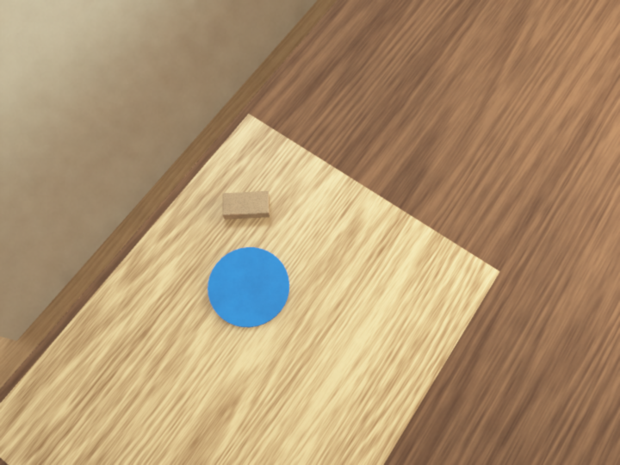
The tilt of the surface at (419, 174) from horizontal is 0°.
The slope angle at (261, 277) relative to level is 0°.
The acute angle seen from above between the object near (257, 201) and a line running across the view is 3°.
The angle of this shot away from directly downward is 19°.
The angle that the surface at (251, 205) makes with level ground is 0°.
